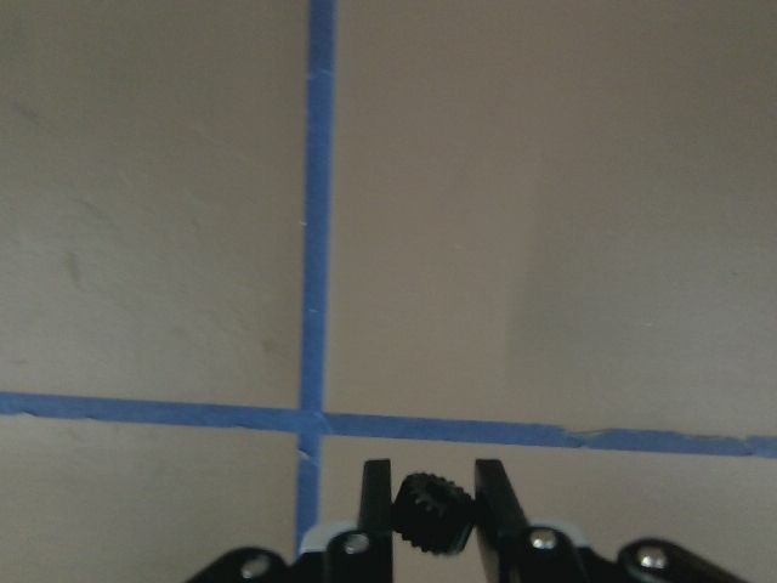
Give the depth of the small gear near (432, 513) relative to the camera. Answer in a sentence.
Seen from the camera, the small gear near (432, 513) lies at a depth of 130 mm.
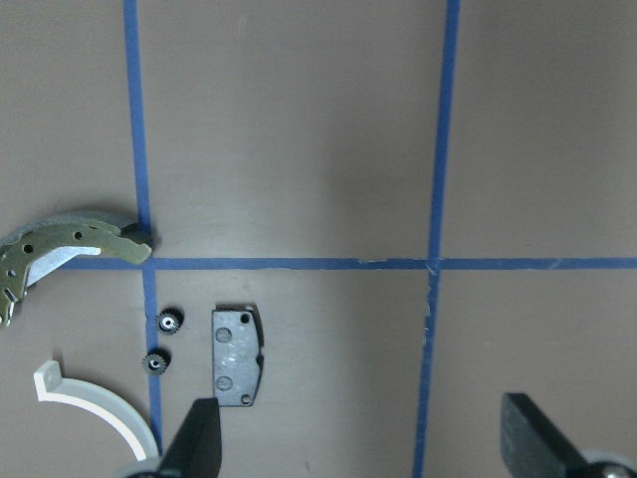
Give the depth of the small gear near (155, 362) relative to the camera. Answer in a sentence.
Seen from the camera, the small gear near (155, 362) lies at a depth of 410 mm.
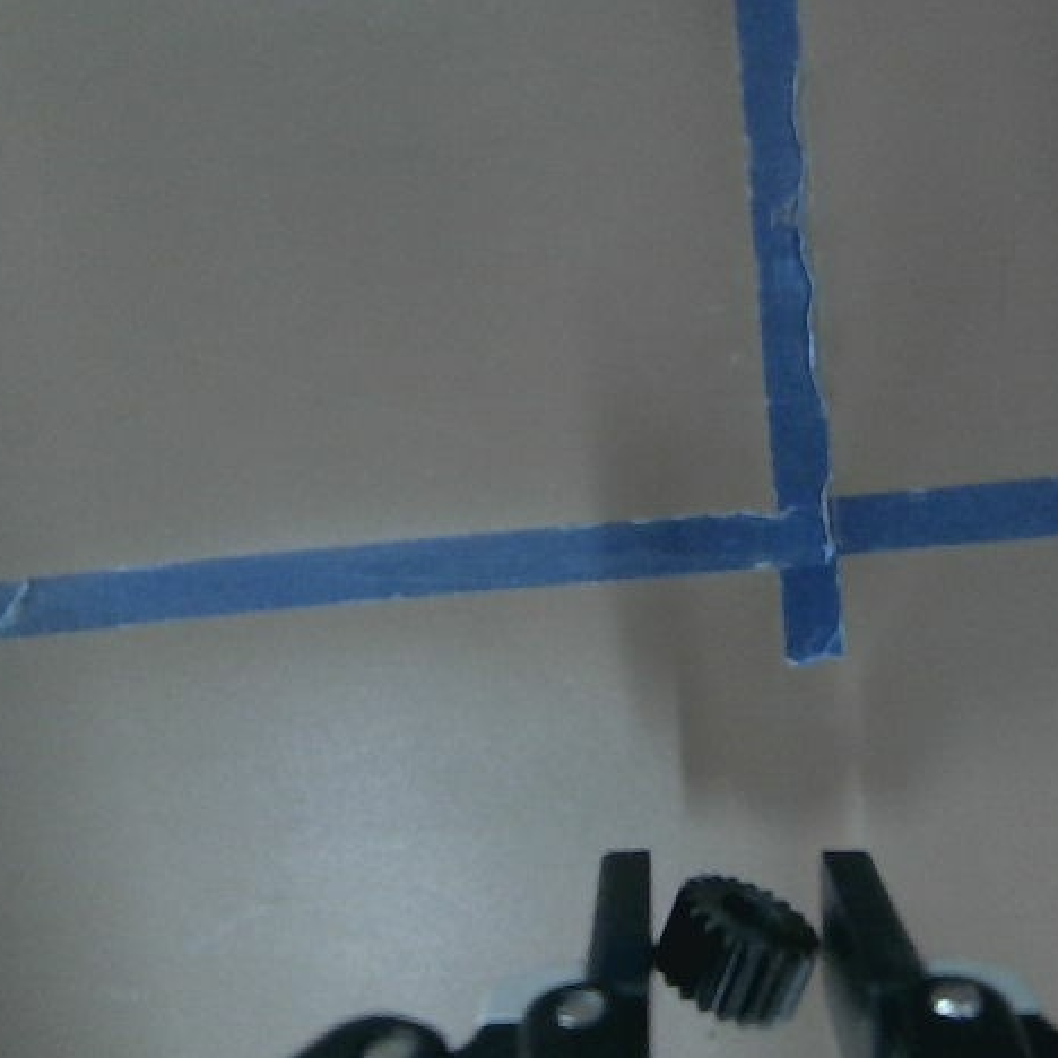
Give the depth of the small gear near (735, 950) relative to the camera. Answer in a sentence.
Seen from the camera, the small gear near (735, 950) lies at a depth of 143 mm.
